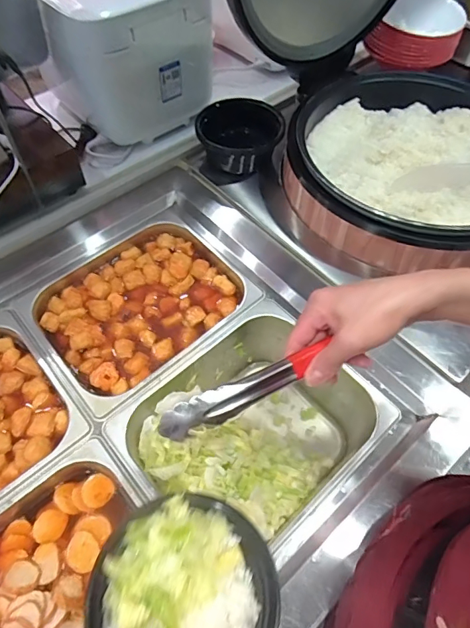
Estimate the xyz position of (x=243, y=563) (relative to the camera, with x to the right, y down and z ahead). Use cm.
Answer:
(0.8, 23.3, 42.7)

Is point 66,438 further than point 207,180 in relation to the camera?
No

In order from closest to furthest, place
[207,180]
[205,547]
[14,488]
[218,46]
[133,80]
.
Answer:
[205,547] → [14,488] → [133,80] → [207,180] → [218,46]

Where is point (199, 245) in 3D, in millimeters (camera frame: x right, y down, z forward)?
(-64, -123, 787)

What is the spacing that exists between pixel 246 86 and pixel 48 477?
0.872m

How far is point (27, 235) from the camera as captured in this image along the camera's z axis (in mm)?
749

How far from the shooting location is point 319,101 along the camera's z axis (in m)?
0.861

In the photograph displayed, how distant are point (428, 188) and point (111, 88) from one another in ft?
1.965

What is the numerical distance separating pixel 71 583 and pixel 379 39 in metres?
1.100

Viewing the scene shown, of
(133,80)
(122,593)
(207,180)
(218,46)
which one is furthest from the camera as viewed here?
(218,46)

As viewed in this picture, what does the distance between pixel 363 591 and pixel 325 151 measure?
2.348 ft

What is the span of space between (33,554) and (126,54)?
72.7 centimetres

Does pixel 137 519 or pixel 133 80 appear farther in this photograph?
pixel 133 80

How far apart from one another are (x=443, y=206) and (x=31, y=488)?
2.657 ft

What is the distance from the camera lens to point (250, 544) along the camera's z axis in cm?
43.3

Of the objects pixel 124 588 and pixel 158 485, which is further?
pixel 158 485

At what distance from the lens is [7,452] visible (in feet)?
1.960

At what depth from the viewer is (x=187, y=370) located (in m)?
0.661

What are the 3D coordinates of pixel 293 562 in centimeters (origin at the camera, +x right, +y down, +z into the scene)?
(6.6, 27.8, 51.2)

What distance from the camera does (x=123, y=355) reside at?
684 millimetres

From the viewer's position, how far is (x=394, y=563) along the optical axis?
0.382 m

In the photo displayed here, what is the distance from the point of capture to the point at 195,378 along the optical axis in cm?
68.2

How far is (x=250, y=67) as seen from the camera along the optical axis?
1000mm
